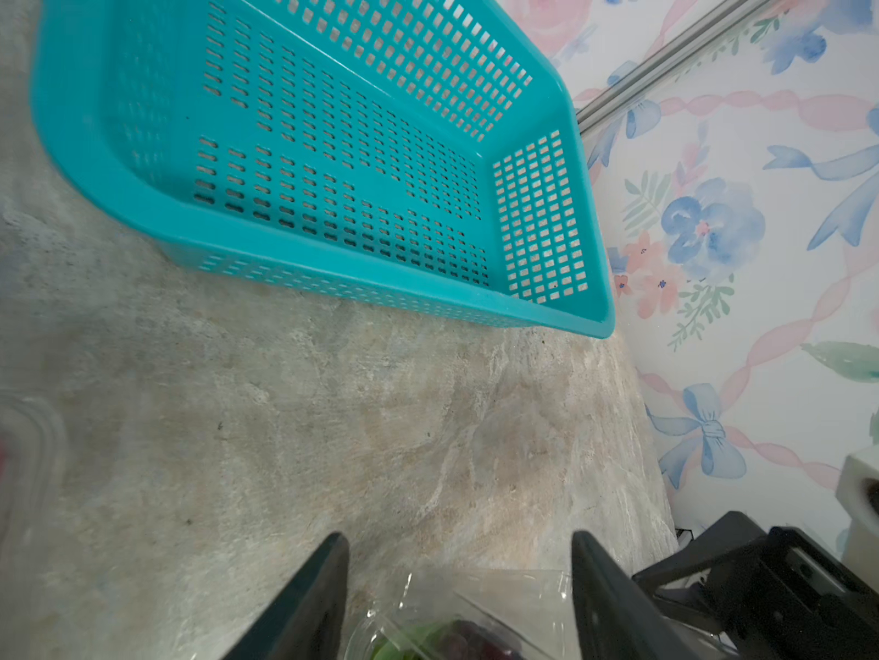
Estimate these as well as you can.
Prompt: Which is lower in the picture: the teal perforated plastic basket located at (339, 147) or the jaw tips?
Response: the jaw tips

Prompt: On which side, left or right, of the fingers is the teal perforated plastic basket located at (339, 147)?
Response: left

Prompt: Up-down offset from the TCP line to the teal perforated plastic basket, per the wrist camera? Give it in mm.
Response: up by 81

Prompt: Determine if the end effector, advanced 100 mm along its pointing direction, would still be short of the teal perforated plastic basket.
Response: yes

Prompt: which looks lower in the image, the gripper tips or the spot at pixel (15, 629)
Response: the spot at pixel (15, 629)

